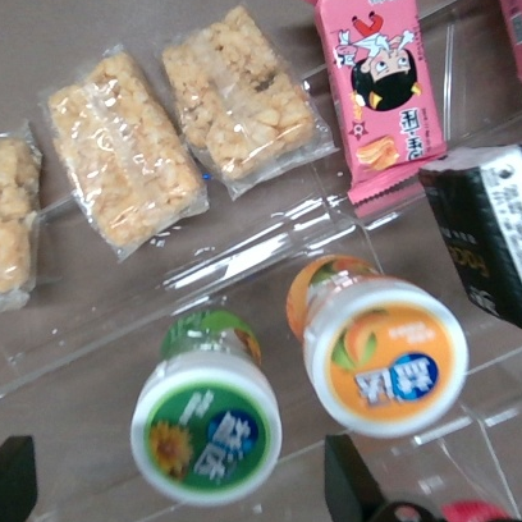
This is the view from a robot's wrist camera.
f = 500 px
The white round lid at <384, 346> lies at roughly 16.6 centimeters from the camera.
For the TCP to aim directly at the white round lid at <384, 346>, the required in-plane correction is 6.7 centimeters to the right and 2.6 centimeters up.
